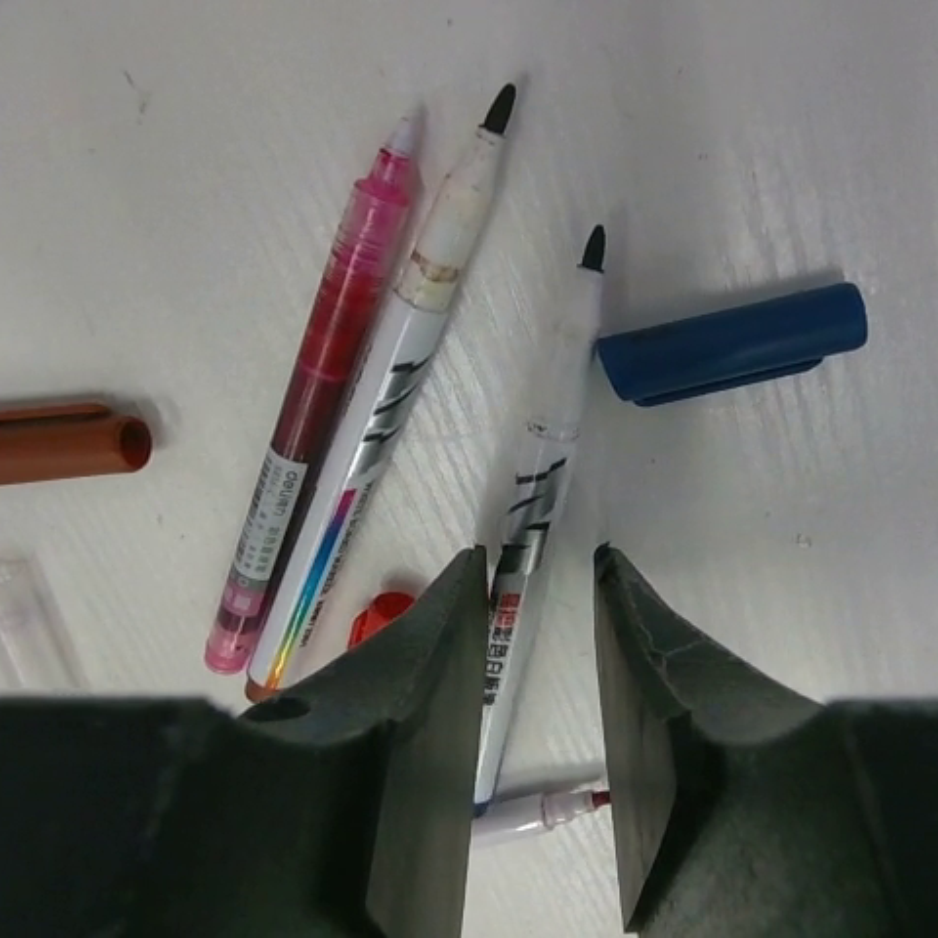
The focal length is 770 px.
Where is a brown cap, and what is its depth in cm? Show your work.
Location: (38, 444)
Edges: (33, 409), (41, 479)
Span in pixels = √((41 − 33)² + (479 − 409)²) = 70 px
True span ≈ 1.4 cm
Distance = focal length × true span ÷ span in pixels = 770 × 1.4 ÷ 70 = 15.4 cm
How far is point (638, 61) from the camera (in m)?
0.114
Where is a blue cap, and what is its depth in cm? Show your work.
Location: (780, 337)
Edges: (607, 376), (865, 318)
Span in pixels = √((865 − 607)² + (376 − 318)²) = 264 px
True span ≈ 4.1 cm
Distance = focal length × true span ÷ span in pixels = 770 × 4.1 ÷ 264 = 12.0 cm
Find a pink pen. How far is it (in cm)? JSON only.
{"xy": [364, 249], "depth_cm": 12.3}
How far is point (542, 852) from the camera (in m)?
0.193
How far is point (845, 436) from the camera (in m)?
0.136
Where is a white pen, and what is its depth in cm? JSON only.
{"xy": [552, 430], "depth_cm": 13.5}
